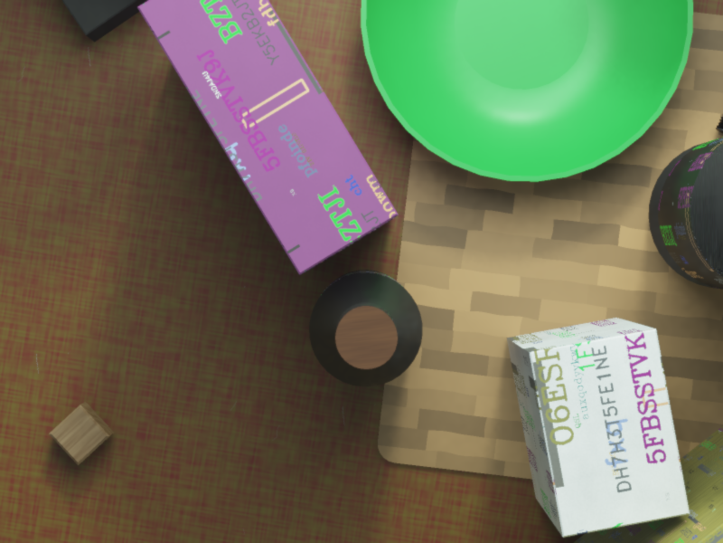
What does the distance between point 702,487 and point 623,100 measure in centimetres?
23.6

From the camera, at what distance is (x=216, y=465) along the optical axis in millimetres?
1227

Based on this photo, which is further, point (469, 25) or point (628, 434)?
point (469, 25)

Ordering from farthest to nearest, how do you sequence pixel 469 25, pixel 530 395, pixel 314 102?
pixel 469 25 → pixel 530 395 → pixel 314 102

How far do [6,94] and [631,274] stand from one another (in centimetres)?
38.6

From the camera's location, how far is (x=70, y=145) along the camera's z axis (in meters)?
1.224

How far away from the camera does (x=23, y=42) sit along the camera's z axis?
1.224m

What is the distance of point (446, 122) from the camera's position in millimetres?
1202

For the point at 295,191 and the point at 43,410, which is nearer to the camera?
the point at 295,191

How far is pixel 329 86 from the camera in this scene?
4.016 feet

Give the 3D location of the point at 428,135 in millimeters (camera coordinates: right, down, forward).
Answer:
(39, -78, 1186)

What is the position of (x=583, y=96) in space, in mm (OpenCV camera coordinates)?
(131, -103, 1214)

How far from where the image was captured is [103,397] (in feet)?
4.024

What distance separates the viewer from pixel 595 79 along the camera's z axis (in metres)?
1.215

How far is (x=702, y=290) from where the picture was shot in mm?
1223

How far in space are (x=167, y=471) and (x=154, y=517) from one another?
2.9 centimetres

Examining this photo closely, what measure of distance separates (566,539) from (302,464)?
16.4cm
